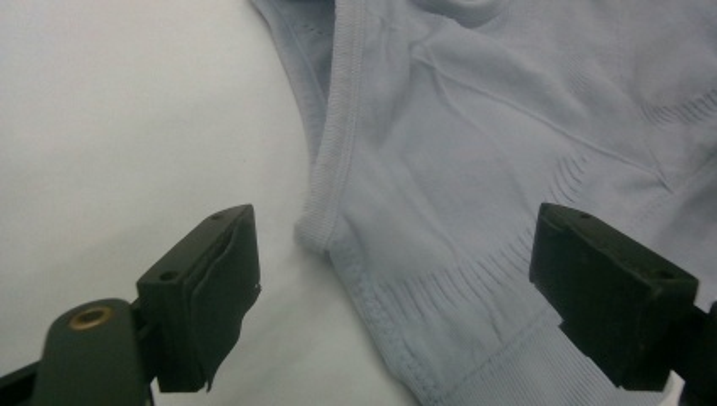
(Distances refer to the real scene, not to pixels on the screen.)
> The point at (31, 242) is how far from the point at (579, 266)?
It comes to 17.4 cm.
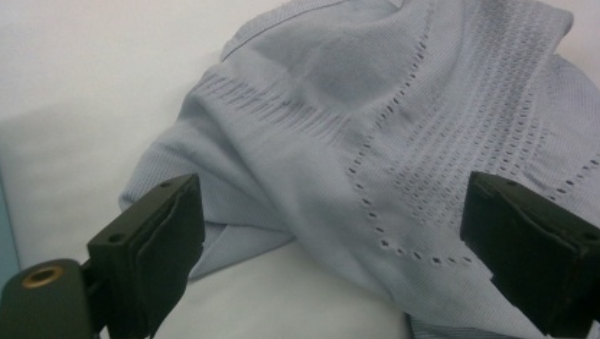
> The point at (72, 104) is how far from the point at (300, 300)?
It comes to 18.0 cm.
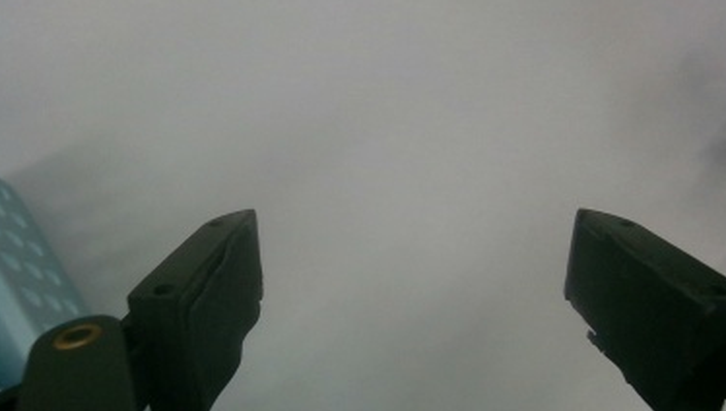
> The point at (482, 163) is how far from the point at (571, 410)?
It comes to 15.0 cm.
